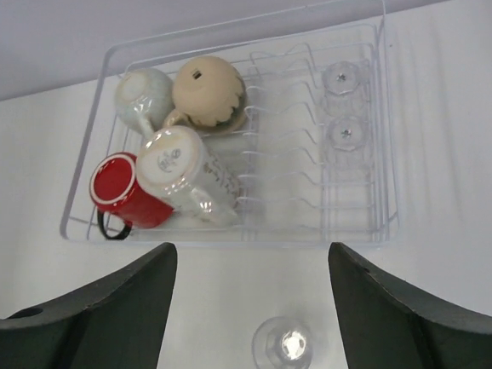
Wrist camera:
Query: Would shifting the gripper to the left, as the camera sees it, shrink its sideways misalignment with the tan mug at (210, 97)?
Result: yes
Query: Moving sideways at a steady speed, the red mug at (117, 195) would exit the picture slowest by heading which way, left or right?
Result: right
